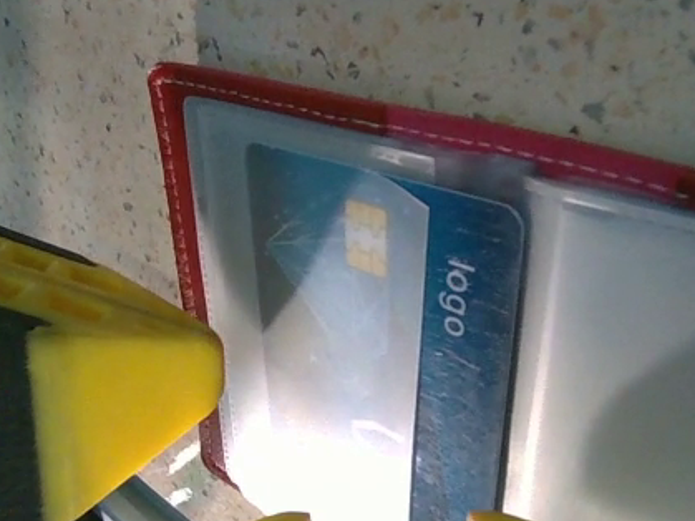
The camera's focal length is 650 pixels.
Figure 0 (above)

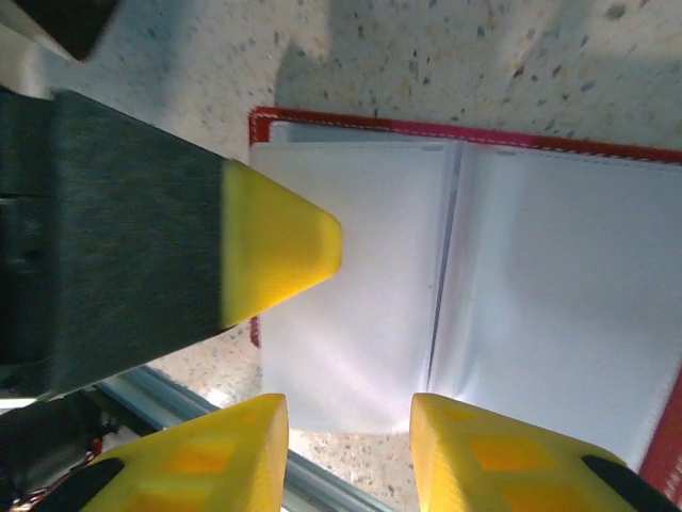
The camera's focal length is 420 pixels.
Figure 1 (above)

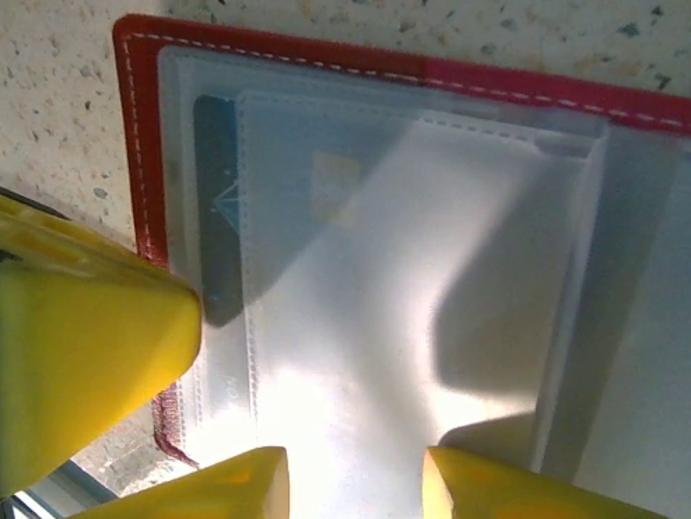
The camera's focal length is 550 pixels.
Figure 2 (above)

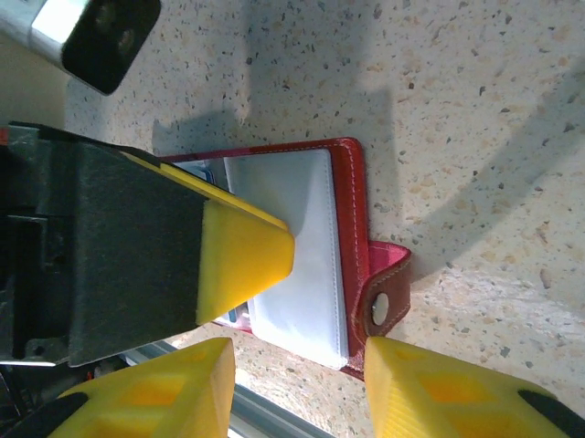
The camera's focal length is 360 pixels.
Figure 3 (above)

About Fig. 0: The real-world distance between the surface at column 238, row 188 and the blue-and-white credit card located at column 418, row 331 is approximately 4.7cm.
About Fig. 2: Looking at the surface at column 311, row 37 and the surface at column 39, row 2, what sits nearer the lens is the surface at column 311, row 37.
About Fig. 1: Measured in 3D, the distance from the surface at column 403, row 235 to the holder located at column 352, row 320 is 3.9cm.
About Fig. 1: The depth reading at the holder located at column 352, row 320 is 15.1cm.
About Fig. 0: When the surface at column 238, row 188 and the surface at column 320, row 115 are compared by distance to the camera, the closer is the surface at column 320, row 115.
